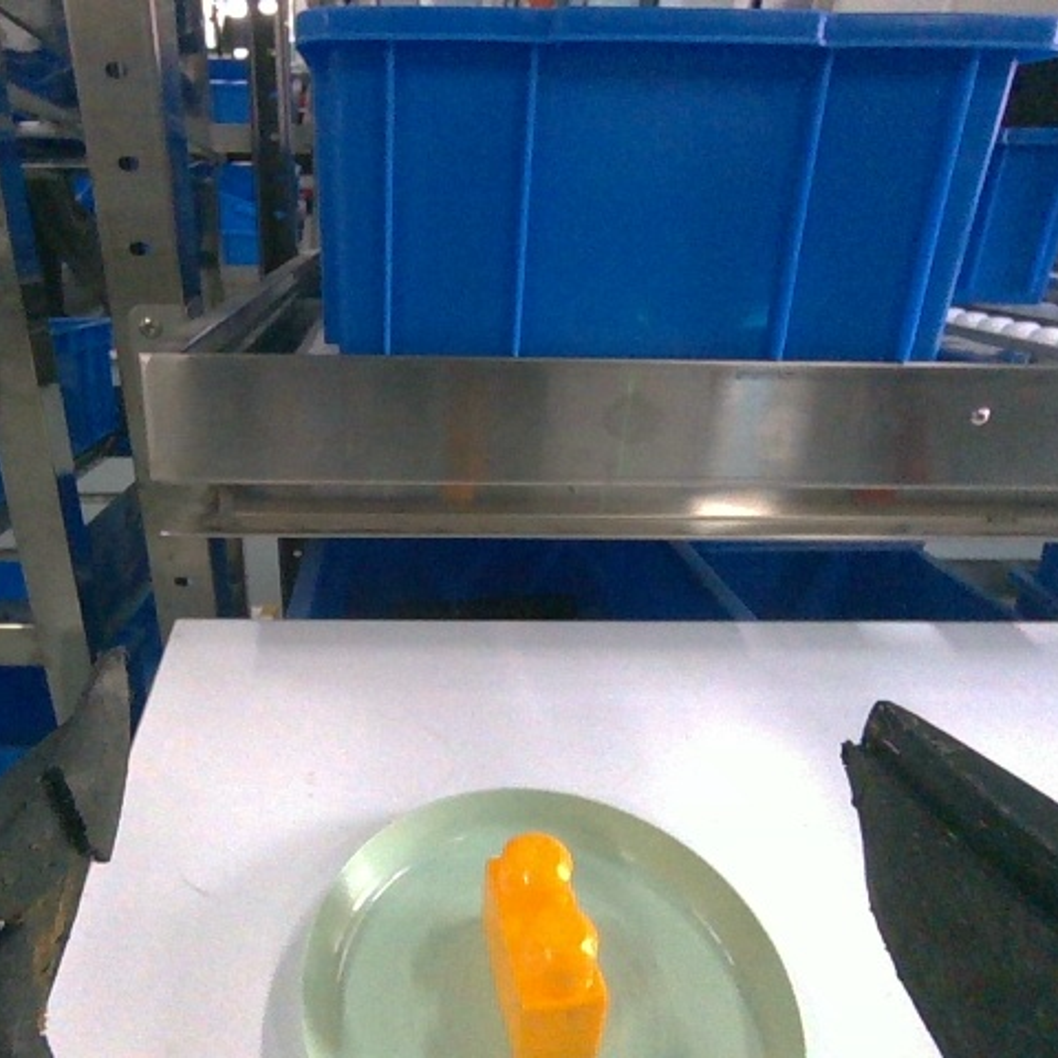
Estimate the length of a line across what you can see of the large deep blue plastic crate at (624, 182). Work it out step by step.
Physical span: about 32.3 cm
Endpoints: (320, 179), (979, 187)
Span in the image = sqrt((979 - 320)^2 + (187 - 179)^2) = 659 px
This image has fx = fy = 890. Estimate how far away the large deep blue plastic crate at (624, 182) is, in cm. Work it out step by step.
Depth = focal length * physical span / span in the image = 890 * 32.3 / 659 = 43.6 cm
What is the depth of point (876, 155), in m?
0.420
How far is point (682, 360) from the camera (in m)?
0.448
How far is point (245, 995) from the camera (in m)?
0.340
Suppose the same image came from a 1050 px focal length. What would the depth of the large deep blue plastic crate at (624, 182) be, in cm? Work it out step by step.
Depth = focal length * physical span / span in the image = 1050 * 32.3 / 659 = 51.5 cm
